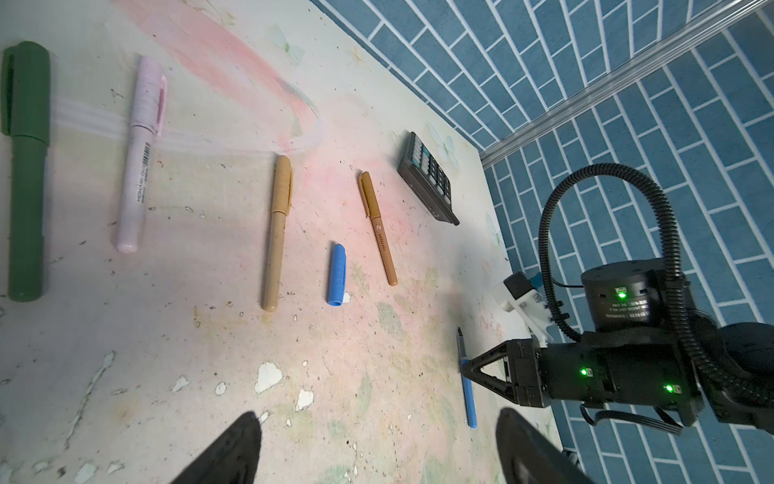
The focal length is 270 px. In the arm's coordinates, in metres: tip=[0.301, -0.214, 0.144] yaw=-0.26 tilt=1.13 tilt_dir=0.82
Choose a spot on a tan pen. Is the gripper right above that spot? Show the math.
Tan pen: pixel (276, 234)
Spot straight below the gripper: (229, 417)
Gap right in the image ~ 0.005 m
Gap up in the image ~ 0.129 m
Image right, in the arm's axes = (cos(yaw), sin(yaw)) = (cos(-0.26), sin(-0.26)) = (0.966, -0.257)
Image up, in the arm's axes = (-sin(yaw), cos(yaw)) = (0.257, 0.966)
Move = gap right * image right + gap up * image up = 0.005 * (0.966, -0.257) + 0.129 * (0.257, 0.966) = (0.038, 0.123) m
Goal = tip + move = (0.301, -0.214) + (0.038, 0.123) = (0.339, -0.091) m
Length of the move = sqrt(0.038**2 + 0.123**2) = 0.129 m
Lined up (within 0.02 m)? 0.129 >= 0.02, so no
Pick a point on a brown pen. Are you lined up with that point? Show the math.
Brown pen: pixel (379, 228)
Spot straight below the gripper: (229, 417)
Gap right in the image ~ 0.127 m
Gap up in the image ~ 0.188 m
Image right, in the arm's axes = (cos(yaw), sin(yaw)) = (cos(-0.26), sin(-0.26)) = (0.966, -0.257)
Image up, in the arm's axes = (-sin(yaw), cos(yaw)) = (0.257, 0.966)
Move = gap right * image right + gap up * image up = 0.127 * (0.966, -0.257) + 0.188 * (0.257, 0.966) = (0.171, 0.149) m
Goal = tip + move = (0.301, -0.214) + (0.171, 0.149) = (0.472, -0.065) m
Length of the move = sqrt(0.171**2 + 0.149**2) = 0.227 m
Lined up (within 0.02 m)? 0.227 >= 0.02, so no
